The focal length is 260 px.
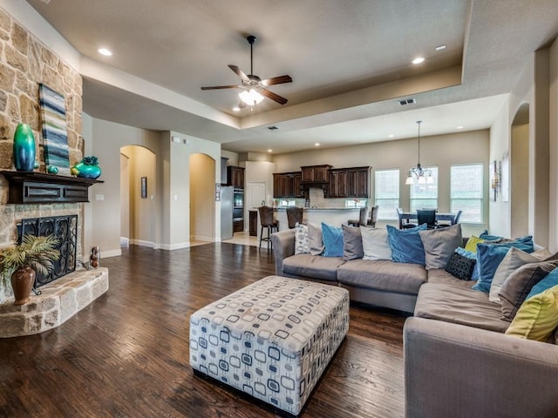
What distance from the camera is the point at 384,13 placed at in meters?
2.64

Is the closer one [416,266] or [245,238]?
[416,266]

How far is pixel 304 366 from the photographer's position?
1.48 meters

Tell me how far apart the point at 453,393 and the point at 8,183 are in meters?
3.78

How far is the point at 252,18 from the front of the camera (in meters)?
2.74

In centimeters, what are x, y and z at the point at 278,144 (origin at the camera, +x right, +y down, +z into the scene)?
(-1, -210, 849)

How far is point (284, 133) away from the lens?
7.00 meters

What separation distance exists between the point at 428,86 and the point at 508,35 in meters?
1.46

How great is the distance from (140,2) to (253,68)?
5.21 ft

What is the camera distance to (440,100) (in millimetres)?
4242

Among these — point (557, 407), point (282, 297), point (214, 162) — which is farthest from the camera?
point (214, 162)

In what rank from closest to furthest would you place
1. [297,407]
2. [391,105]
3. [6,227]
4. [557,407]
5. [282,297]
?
[557,407], [297,407], [282,297], [6,227], [391,105]

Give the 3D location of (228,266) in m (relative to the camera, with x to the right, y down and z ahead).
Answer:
(-0.90, 1.04, 4.71)

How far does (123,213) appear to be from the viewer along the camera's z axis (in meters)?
7.39

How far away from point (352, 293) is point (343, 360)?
41.9 inches

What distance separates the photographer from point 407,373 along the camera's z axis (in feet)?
4.14

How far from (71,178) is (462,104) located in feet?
21.1

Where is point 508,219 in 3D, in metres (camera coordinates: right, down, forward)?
(3.40, 0.15, 3.88)

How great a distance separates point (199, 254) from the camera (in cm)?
578

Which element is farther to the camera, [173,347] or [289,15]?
[289,15]

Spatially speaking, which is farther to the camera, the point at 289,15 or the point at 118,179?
the point at 118,179

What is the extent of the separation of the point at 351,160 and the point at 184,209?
18.2 ft

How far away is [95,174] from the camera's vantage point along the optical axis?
3428mm
